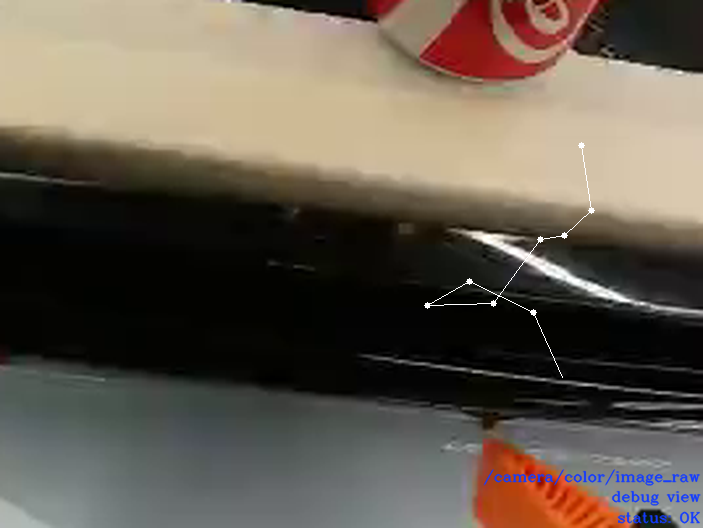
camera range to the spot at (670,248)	169 mm
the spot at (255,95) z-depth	154 mm
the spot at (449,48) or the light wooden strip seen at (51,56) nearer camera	the light wooden strip seen at (51,56)
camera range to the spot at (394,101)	164 mm
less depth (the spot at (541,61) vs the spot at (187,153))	the spot at (187,153)
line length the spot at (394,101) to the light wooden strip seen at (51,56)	84 mm
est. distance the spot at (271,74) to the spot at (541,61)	66 mm
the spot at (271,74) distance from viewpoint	158 mm
